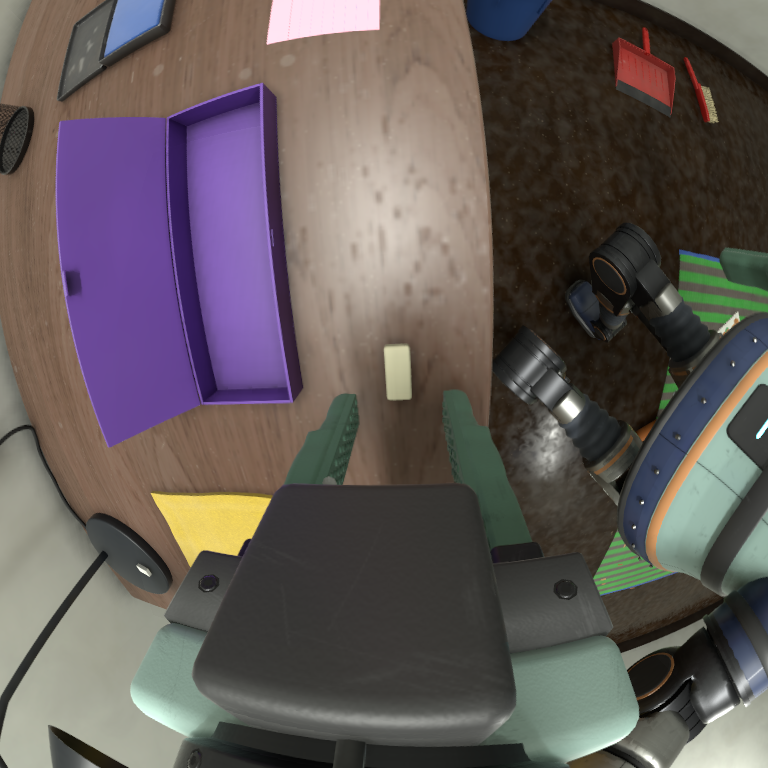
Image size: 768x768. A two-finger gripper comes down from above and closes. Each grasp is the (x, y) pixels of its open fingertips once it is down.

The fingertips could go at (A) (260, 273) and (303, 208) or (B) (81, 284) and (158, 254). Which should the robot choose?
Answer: B

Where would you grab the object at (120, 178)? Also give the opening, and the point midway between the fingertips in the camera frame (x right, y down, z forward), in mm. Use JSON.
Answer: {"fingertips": [[245, 247], [319, 234]], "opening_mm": 48, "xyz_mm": [-62, -86, 188]}

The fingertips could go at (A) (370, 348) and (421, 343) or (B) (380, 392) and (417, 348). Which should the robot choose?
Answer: A

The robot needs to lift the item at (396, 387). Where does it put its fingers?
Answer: [[368, 372], [428, 368]]

